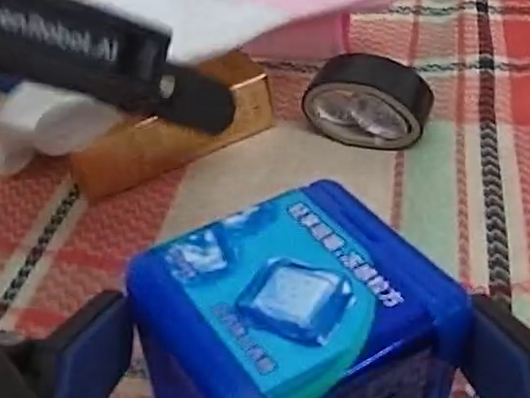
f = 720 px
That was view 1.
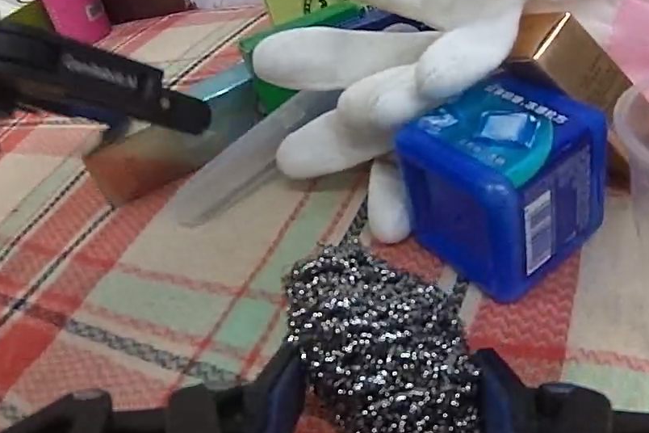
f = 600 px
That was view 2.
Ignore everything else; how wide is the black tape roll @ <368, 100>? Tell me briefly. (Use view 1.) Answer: 4.5 cm, roughly.
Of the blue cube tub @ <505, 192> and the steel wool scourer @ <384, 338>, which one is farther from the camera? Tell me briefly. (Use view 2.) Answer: the blue cube tub
